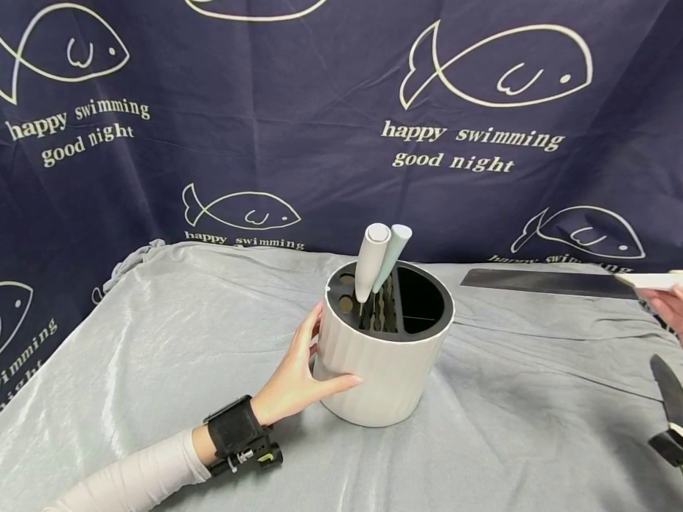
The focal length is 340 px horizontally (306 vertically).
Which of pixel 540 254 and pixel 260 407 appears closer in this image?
pixel 260 407

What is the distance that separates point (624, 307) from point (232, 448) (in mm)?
723

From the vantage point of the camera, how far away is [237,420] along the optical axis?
356 mm

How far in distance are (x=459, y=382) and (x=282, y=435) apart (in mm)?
275

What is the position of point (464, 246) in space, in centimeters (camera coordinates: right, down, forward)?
(24.0, -2.1, 70.0)

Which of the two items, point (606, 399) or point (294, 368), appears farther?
point (606, 399)

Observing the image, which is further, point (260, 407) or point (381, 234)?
point (260, 407)

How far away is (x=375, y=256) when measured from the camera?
33.5 cm

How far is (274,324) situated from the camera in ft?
1.967

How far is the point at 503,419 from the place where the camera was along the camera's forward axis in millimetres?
501

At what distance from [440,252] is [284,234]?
12.52 inches

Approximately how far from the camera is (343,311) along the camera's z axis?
0.376 meters

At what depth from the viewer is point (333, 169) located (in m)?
0.569

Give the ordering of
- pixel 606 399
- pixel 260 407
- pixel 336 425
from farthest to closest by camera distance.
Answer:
pixel 606 399
pixel 336 425
pixel 260 407

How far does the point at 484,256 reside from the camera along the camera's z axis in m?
0.726

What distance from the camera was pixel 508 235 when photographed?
0.667m

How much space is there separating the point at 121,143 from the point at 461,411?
0.740 m

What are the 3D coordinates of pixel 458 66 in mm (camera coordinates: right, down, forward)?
(156, -281, 474)

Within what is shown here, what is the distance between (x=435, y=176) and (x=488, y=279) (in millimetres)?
232

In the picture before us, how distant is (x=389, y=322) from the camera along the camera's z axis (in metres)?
0.374

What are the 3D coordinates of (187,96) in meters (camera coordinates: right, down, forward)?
(-0.238, -0.273, 0.509)

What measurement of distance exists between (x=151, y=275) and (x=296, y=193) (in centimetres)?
35.0

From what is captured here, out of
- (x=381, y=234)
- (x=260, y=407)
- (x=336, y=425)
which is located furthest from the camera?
(x=336, y=425)
